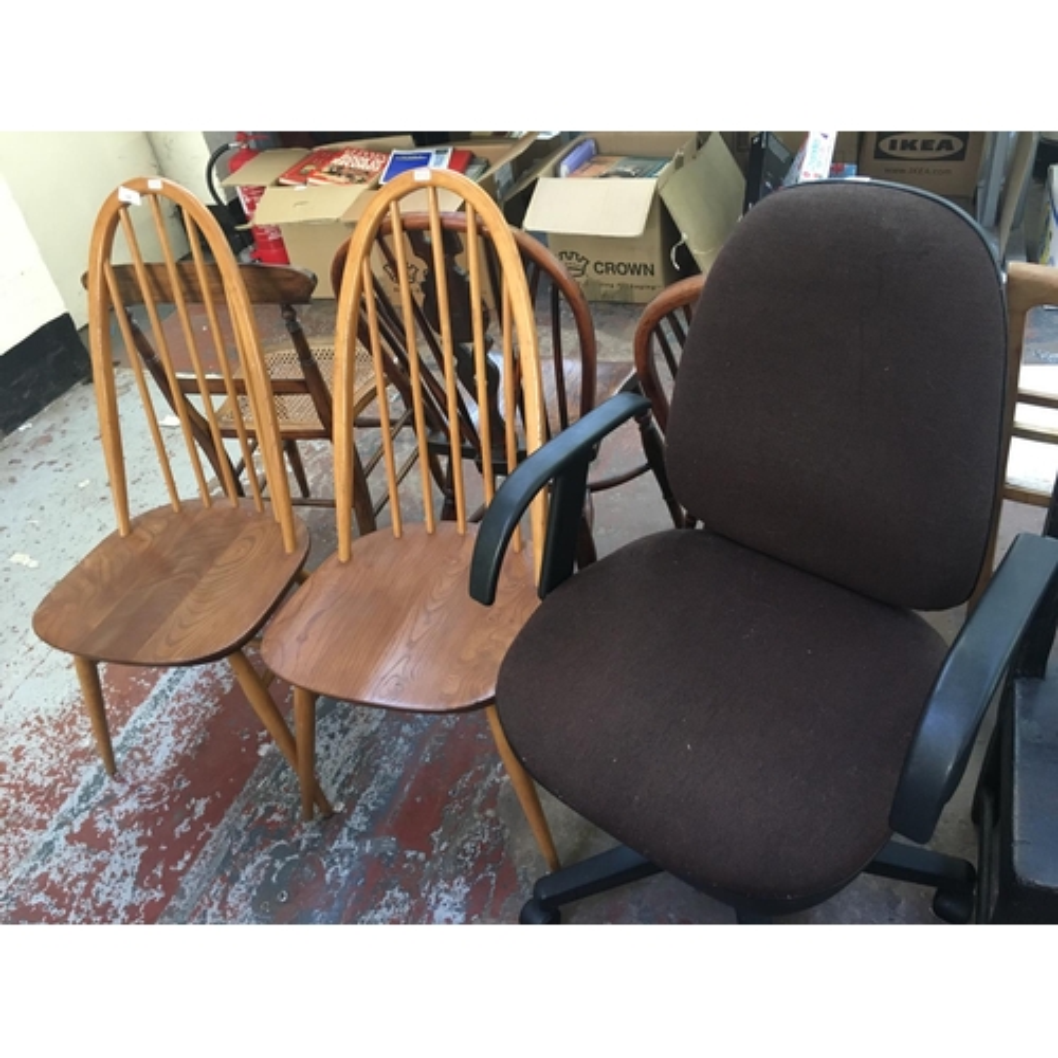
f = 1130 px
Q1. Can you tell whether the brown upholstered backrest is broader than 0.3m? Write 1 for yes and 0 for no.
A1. 1

